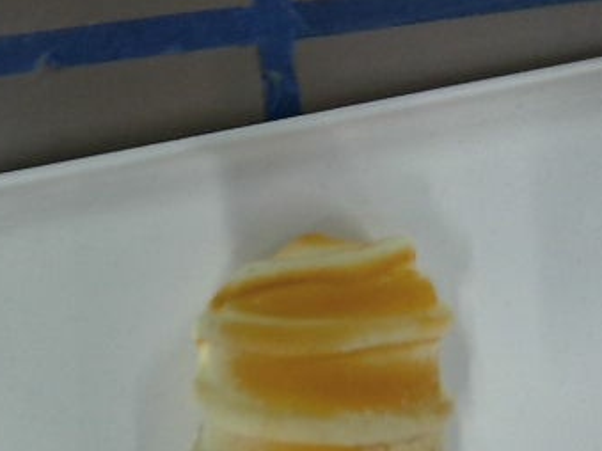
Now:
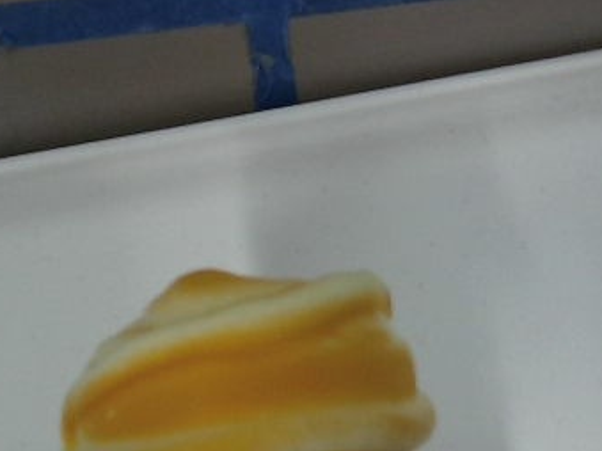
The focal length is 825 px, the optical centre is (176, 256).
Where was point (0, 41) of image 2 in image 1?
[49, 62]
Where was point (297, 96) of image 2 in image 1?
[301, 107]
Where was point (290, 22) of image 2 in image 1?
[295, 43]
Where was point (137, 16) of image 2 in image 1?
[165, 40]
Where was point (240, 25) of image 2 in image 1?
[253, 46]
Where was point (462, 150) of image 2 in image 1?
[443, 151]
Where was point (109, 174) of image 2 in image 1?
[142, 175]
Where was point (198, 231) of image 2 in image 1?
[218, 224]
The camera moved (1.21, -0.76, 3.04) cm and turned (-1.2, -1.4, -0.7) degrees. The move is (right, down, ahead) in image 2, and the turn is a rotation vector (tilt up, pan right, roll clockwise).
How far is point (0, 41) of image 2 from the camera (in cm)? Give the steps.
In image 1: (49, 62)
Lens distortion: small
Without the rotation = (49, 62) rotated by (1.2, 1.4, 0.7) degrees = (71, 43)
Shift in x = 71 - 0 = 71 px
Pixels from centre = 71 - 176 = -105 px
Depth = (focal length × move right - pixels from centre × move ahead) / shift = (825 × 1.21 - (-105) × 3.04) / 71 = (998.25 - (-319.2)) / 71 = 1317.45 / 71 = 18.6 cm
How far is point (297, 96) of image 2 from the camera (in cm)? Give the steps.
In image 1: (301, 107)
Lens distortion: small
Without the rotation = (301, 107) rotated by (1.2, 1.4, 0.7) degrees = (324, 90)
Shift in x = 324 - 297 = 27 px
Pixels from centre = 324 - 176 = 148 px
Depth = (focal length × move right - pixels from centre × move ahead) / shift = (825 × 1.21 - 148 × 3.04) / 27 = (998.25 - 449.92) / 27 = 548.33 / 27 = 20.3 cm
